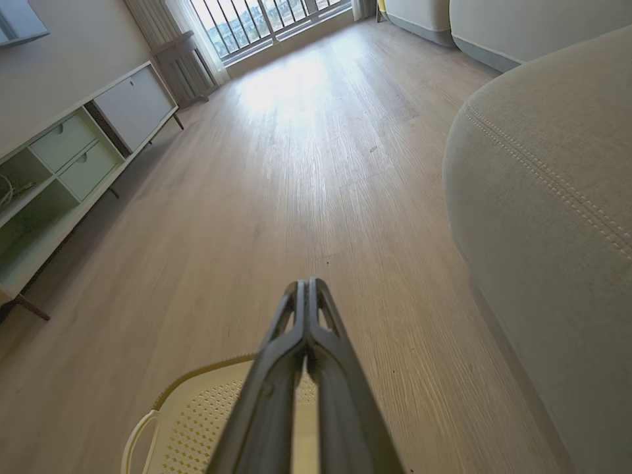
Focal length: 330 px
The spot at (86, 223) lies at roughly 179 cm from the camera.
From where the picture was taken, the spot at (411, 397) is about 52 cm away.
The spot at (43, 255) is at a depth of 117 cm.
